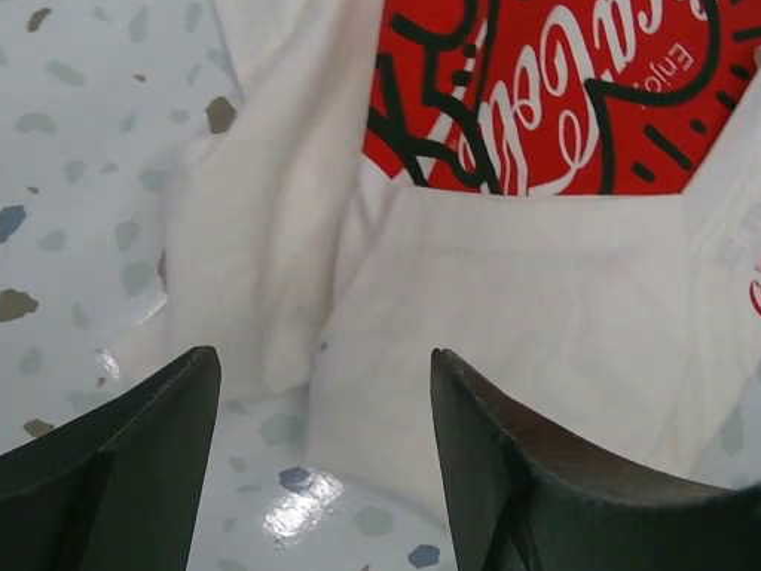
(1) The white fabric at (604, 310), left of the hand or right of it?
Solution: Right.
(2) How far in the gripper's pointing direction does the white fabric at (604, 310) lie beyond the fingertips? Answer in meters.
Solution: ~0.101 meters.
